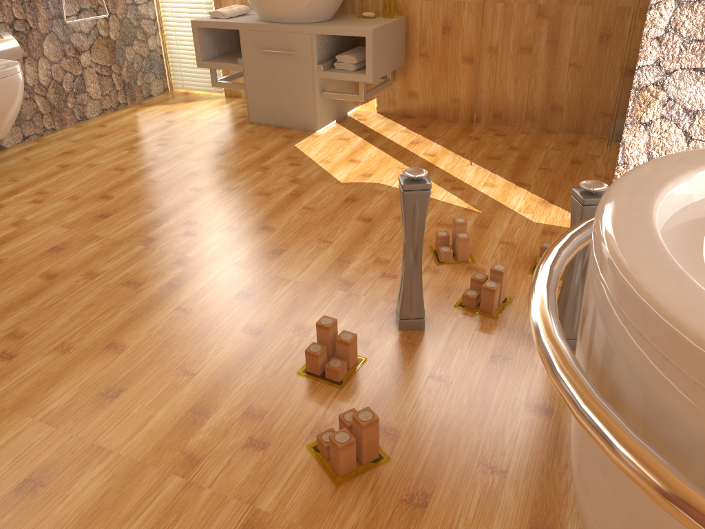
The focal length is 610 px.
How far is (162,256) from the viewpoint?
7.31 ft

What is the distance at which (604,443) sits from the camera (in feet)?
2.17

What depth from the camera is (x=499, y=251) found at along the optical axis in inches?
87.1

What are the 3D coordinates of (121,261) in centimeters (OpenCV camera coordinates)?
(-83, -1, 220)

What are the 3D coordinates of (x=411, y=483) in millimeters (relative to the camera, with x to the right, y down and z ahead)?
(126, 471, 1310)

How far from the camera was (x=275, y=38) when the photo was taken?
3.35 m

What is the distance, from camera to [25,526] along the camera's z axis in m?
1.24

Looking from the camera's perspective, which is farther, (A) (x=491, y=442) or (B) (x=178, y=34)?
(B) (x=178, y=34)

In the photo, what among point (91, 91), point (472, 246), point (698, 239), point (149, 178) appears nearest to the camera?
point (698, 239)

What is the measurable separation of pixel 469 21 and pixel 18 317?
268 cm

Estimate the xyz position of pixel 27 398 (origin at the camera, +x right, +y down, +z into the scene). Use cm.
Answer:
(-84, 34, 157)

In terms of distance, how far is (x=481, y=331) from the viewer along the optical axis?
179 centimetres

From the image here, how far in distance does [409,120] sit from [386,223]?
143cm

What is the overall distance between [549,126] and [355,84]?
4.33 feet

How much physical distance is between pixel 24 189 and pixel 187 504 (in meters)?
2.12

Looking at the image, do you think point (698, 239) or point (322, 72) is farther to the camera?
point (322, 72)

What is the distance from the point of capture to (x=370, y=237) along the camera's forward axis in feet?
7.64

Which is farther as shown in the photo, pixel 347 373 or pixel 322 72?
pixel 322 72

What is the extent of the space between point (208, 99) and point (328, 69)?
1.21 metres

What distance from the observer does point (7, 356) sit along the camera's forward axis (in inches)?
68.0

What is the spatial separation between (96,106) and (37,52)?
50 centimetres

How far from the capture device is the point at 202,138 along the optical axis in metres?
3.44

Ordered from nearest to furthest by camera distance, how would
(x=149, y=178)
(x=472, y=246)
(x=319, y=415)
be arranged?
(x=319, y=415), (x=472, y=246), (x=149, y=178)
